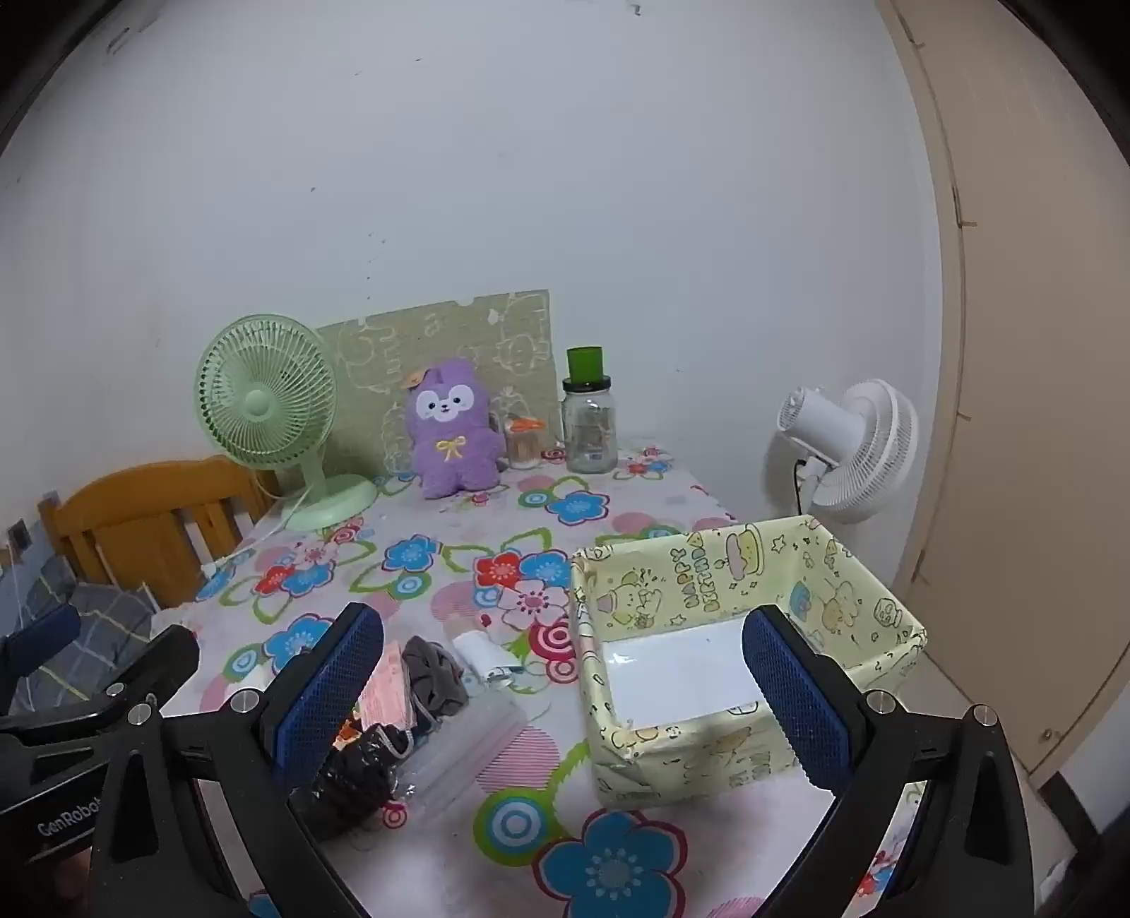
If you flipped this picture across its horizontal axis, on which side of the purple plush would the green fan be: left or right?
left
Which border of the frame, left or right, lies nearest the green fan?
left
